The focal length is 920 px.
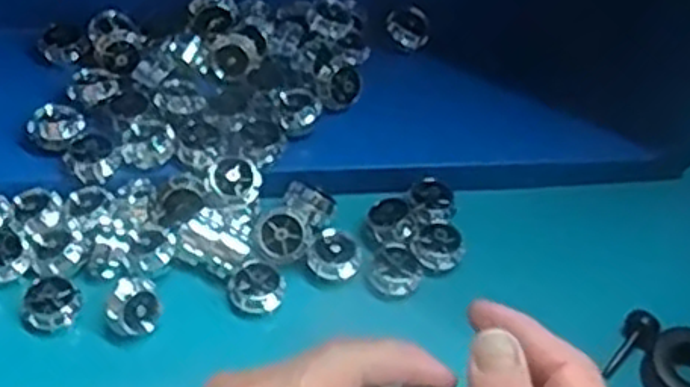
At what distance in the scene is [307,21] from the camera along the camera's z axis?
0.486 metres

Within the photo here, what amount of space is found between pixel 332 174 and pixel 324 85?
0.050m

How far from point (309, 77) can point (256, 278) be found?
0.119 metres

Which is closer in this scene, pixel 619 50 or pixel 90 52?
pixel 90 52

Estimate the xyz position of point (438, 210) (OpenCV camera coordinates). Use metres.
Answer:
(0.046, 0.009, 0.450)

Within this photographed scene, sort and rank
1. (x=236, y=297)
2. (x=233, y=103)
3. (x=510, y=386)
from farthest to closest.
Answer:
1. (x=233, y=103)
2. (x=236, y=297)
3. (x=510, y=386)

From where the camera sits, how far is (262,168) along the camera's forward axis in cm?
44.3

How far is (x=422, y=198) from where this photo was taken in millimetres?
458

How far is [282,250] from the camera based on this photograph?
419 millimetres

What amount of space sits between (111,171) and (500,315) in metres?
0.199

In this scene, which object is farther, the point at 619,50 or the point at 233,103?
the point at 619,50

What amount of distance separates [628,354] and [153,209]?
23.0 centimetres

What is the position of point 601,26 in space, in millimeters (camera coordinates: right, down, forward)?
(150, -98, 538)

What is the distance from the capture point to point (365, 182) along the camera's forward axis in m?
0.455

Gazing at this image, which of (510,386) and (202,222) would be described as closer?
(510,386)

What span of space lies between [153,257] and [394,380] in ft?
0.494

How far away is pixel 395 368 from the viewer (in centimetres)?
30.9

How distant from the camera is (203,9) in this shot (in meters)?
0.478

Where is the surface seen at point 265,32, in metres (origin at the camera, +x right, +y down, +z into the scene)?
(-0.043, -0.087, 0.492)

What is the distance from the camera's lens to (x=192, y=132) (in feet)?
1.466

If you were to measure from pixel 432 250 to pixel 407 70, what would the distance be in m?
0.126

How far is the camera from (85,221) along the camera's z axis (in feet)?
1.392

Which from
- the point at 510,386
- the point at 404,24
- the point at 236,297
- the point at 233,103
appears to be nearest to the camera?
the point at 510,386
